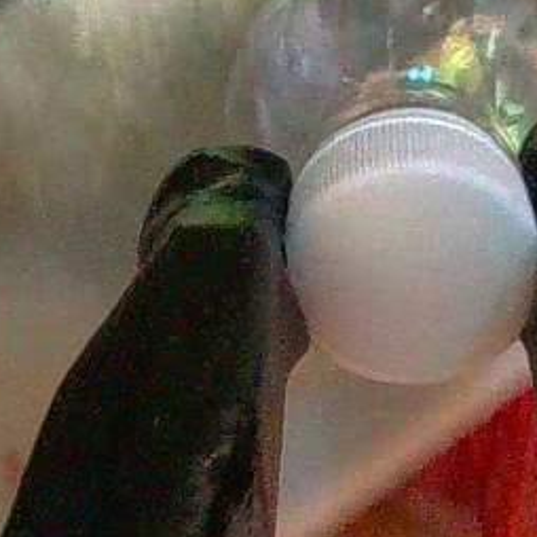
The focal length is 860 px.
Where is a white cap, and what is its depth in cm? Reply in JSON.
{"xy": [411, 229], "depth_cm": 8.7}
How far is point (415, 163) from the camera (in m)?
0.087
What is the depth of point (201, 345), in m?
0.065
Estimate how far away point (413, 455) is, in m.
0.114
